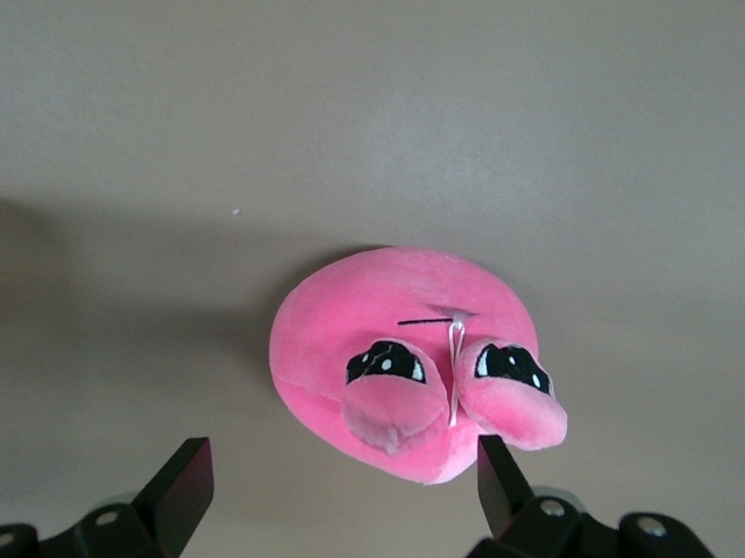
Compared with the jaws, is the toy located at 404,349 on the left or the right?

Right

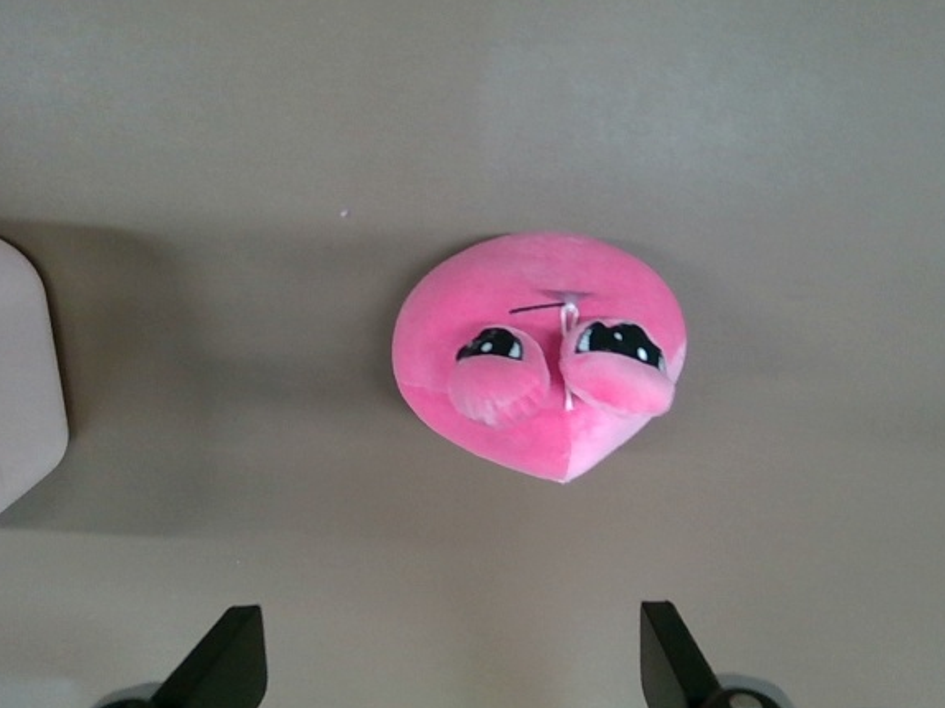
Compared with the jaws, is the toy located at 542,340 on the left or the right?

Right

